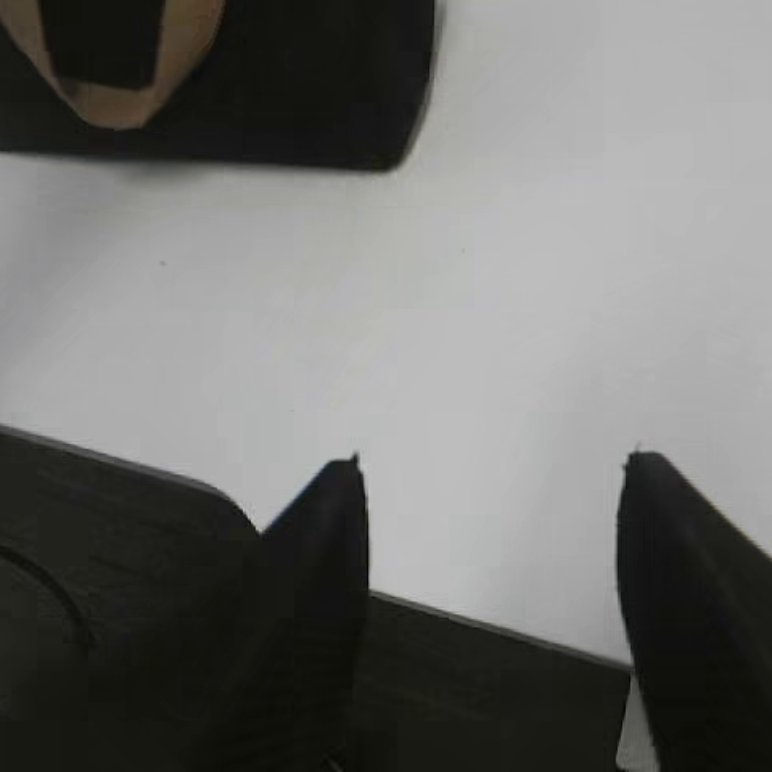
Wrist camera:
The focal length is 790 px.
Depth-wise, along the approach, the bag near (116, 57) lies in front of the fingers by 0.319 metres.
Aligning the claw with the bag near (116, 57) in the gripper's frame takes 0.179 metres left and 0.046 metres up.
